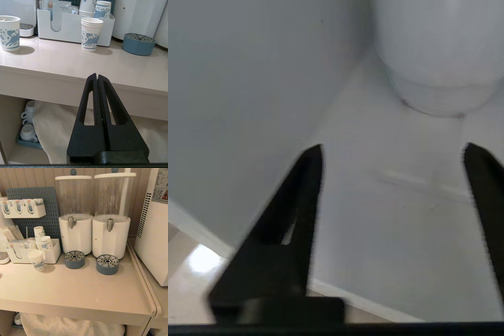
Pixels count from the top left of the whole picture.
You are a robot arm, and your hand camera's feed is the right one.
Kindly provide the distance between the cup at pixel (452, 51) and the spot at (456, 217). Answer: 77 millimeters
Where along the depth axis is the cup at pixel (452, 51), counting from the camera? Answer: 135 millimeters
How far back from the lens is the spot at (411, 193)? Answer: 150 millimeters
